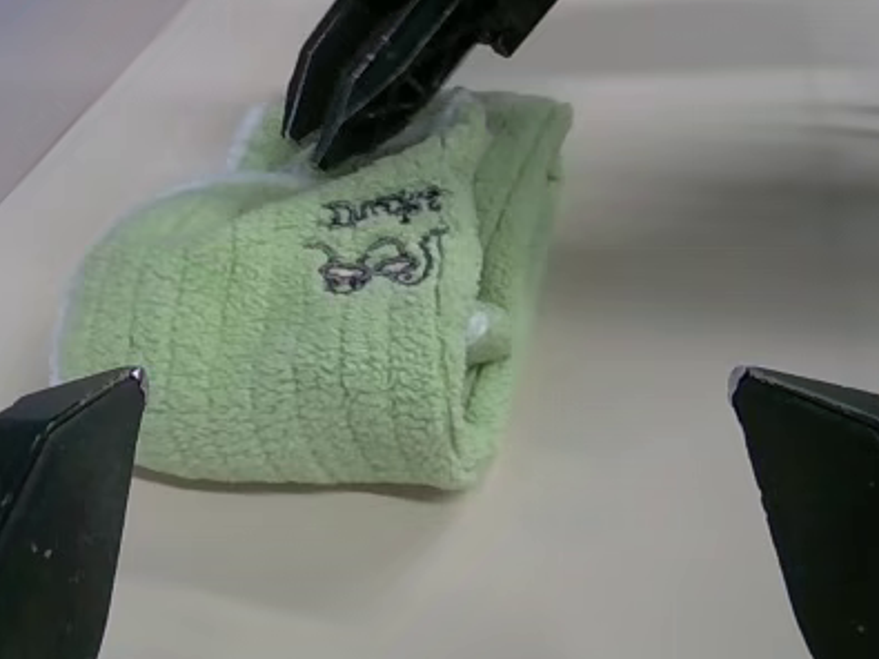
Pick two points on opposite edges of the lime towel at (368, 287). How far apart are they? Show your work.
Real span ≈ 13.8 cm
Edges: (76, 279), (532, 293)
Span in pixels = √((532 − 76)² + (293 − 279)²) = 456 px
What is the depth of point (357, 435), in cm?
22.7
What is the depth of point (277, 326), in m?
0.234
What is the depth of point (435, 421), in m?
0.220
